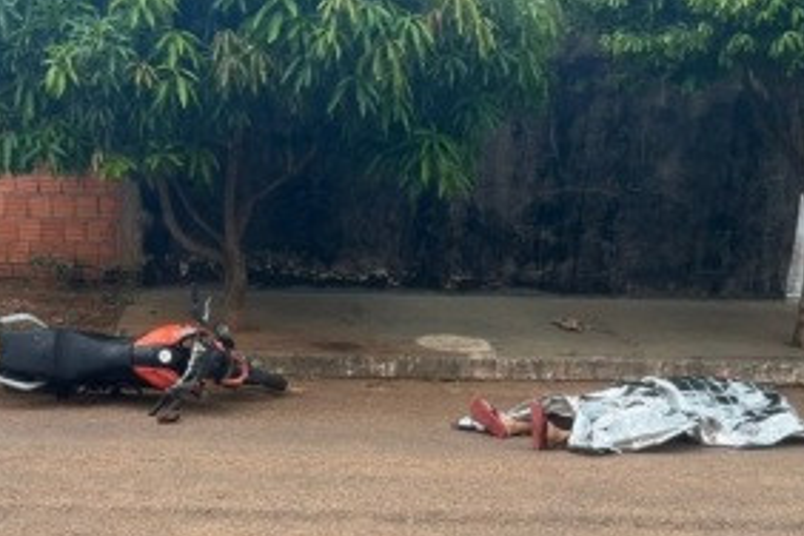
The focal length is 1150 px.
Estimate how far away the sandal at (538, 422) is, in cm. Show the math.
Endpoints: (539, 401), (539, 450)
Actual size ≈ 25.8 cm
Size in pixels = 450 − 401 = 49 px
Distance from the camera = focal length × actual size / size in pixels = 1150 × 25.8 / 49 = 605.5 cm
